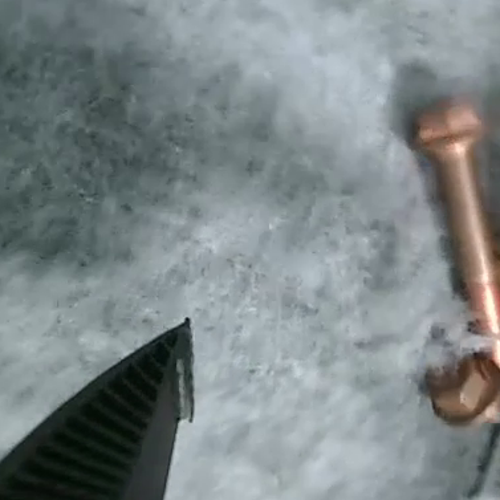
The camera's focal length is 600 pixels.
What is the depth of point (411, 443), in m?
0.16
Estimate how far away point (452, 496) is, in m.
0.16
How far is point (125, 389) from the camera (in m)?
0.11
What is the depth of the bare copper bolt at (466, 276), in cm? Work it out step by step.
Actual size: about 7.8 cm
Opposite edges: (459, 102), (473, 421)
Apparent size = sqrt((473 - 459)^2 + (421 - 102)^2) = 319 px
Depth = focal length * actual size / apparent size = 600 * 7.8 / 319 = 14.7 cm
